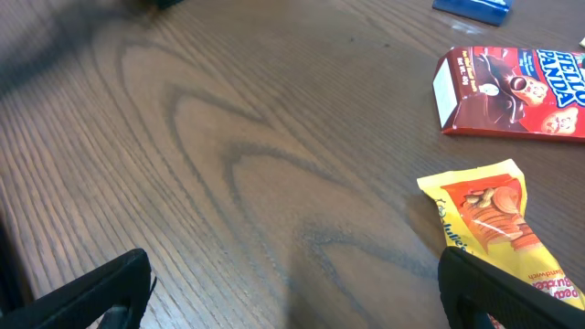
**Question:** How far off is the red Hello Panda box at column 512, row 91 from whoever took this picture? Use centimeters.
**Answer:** 21.1

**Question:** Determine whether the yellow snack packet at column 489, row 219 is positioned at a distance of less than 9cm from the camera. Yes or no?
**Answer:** no

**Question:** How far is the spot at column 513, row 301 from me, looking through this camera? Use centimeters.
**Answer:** 6.4

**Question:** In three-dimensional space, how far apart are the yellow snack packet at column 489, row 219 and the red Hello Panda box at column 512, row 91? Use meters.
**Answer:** 0.102

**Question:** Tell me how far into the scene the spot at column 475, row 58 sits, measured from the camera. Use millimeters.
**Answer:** 229

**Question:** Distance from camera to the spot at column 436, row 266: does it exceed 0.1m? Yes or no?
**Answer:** yes

